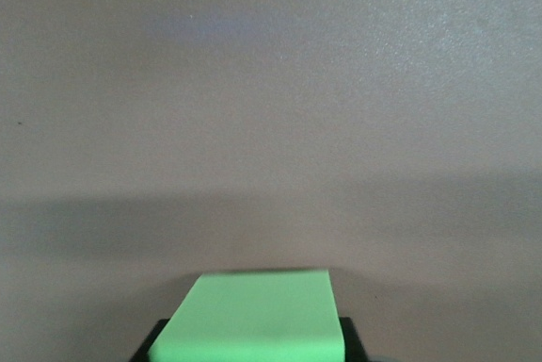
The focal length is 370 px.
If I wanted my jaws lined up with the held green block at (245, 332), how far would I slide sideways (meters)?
The sideways correction needed to align the end effector with the held green block at (245, 332) is 0.001 metres left.
